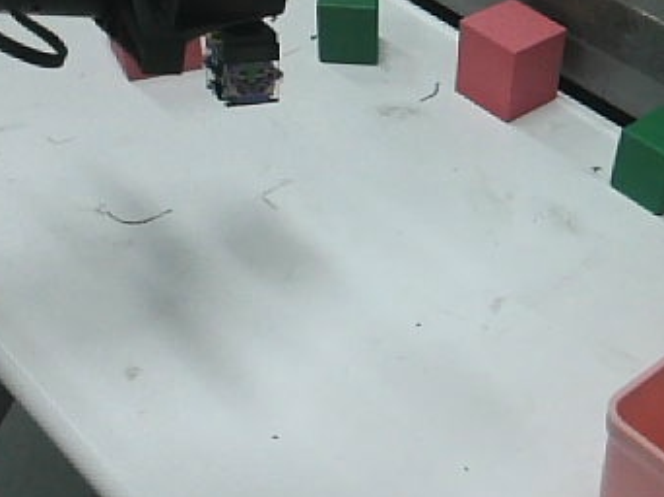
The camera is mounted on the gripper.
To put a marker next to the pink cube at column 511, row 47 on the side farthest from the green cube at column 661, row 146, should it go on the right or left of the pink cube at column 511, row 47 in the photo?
Left.

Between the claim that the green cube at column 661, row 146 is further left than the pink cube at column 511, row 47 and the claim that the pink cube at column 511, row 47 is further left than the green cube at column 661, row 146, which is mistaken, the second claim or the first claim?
The first claim.

